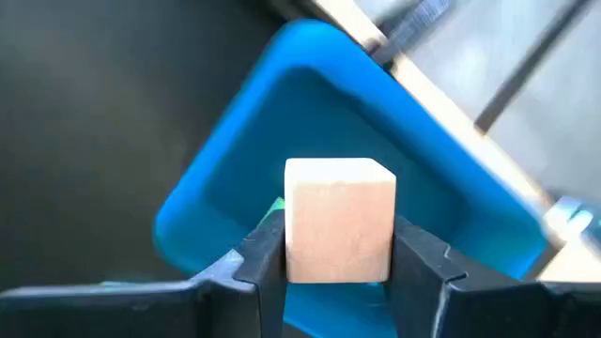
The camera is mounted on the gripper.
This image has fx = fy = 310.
> Which is the more distant of the tan cube @ column 338, row 230 and pixel column 108, row 210?
Pixel column 108, row 210
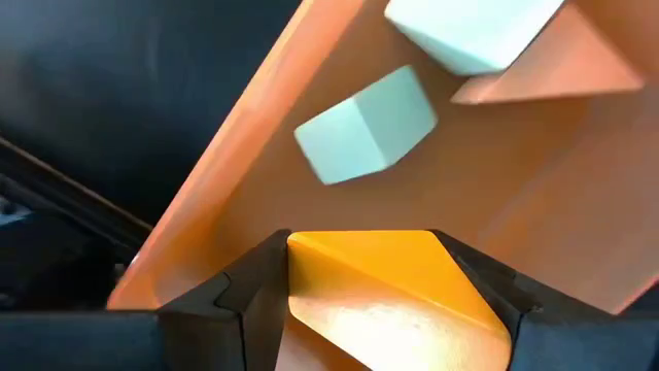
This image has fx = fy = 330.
> Which is the more distant of the yellow wedge block @ column 377, row 273 and pixel column 494, row 48?
Pixel column 494, row 48
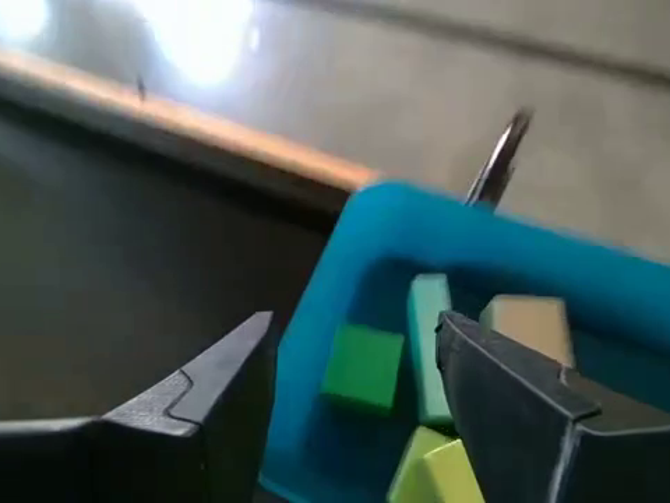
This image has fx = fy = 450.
> Which is the more distant of pixel column 411, row 199 and pixel column 94, row 94?
Pixel column 94, row 94
